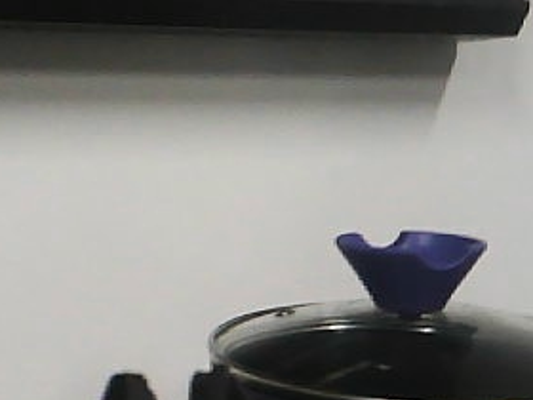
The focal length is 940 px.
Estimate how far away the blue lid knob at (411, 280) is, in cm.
39.2
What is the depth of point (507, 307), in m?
0.73
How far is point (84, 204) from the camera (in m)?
0.61
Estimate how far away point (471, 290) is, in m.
0.72
